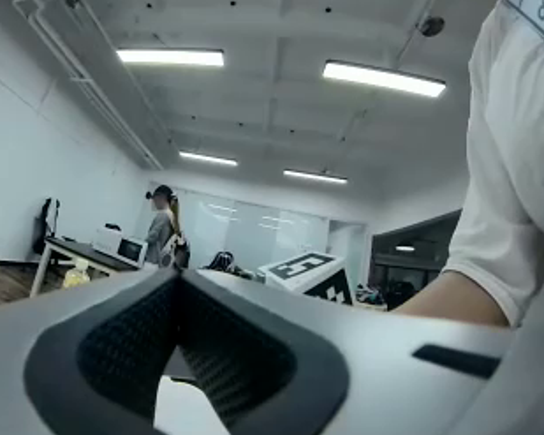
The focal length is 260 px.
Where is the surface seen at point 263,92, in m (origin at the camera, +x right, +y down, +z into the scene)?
(-0.062, -2.106, 4.283)

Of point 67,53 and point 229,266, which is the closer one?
point 67,53

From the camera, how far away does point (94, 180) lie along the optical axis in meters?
4.145

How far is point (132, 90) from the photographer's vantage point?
410.1 centimetres

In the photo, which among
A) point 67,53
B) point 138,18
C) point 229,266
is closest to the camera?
point 67,53

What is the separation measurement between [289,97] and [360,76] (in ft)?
7.310

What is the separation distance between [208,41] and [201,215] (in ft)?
12.823

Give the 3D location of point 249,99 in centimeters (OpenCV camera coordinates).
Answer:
(-32.9, -210.0, 451.3)

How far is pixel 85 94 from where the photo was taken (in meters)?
2.925

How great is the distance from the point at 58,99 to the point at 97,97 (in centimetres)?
61.0

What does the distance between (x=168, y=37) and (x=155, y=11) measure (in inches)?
20.15

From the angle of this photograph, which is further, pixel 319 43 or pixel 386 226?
pixel 386 226

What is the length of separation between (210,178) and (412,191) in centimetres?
436.2

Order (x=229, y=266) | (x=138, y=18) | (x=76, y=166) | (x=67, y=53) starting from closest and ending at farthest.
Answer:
(x=67, y=53), (x=138, y=18), (x=76, y=166), (x=229, y=266)

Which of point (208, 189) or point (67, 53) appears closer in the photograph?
point (67, 53)

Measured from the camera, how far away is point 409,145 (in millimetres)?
5395

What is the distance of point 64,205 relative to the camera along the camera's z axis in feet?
11.408

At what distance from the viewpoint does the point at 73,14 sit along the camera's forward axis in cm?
185.6

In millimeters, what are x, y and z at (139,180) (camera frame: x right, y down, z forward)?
(-3212, -826, 5977)

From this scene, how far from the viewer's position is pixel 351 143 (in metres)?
5.498

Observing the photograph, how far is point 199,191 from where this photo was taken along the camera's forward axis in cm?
609.2

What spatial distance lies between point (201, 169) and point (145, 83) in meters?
2.534

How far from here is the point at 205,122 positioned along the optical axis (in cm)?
563.0
